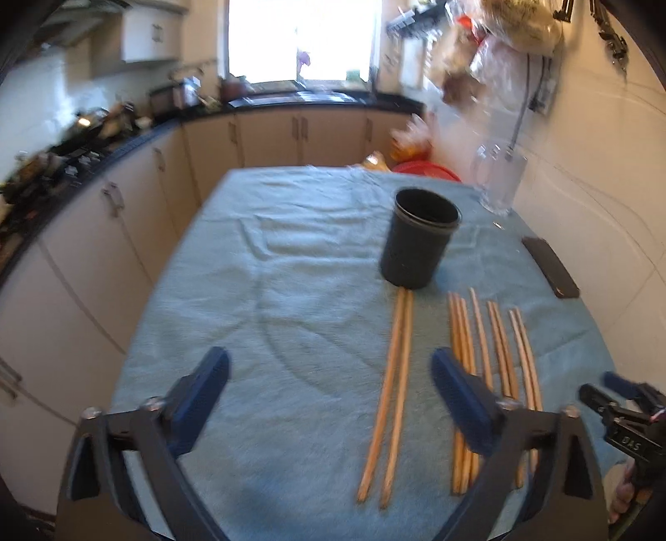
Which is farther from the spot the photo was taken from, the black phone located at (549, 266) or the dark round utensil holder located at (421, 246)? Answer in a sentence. From the camera's viewpoint, the farther of the black phone located at (549, 266) and the dark round utensil holder located at (421, 246) is the black phone.
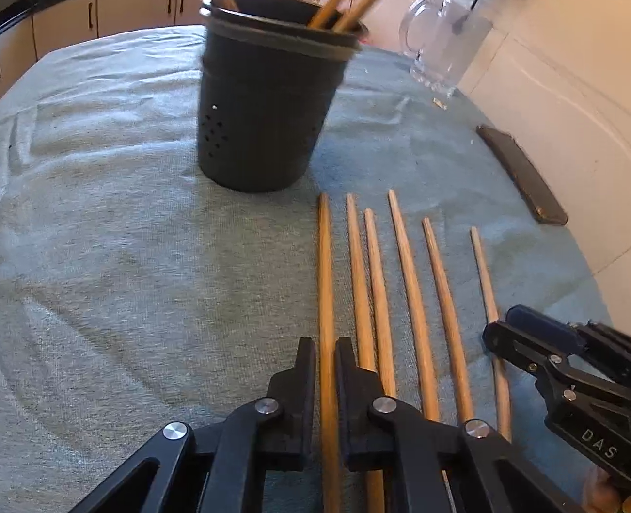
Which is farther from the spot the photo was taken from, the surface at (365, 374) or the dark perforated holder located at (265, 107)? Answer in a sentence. From the camera's viewpoint, the farther of the surface at (365, 374) and the dark perforated holder located at (265, 107) is the dark perforated holder located at (265, 107).
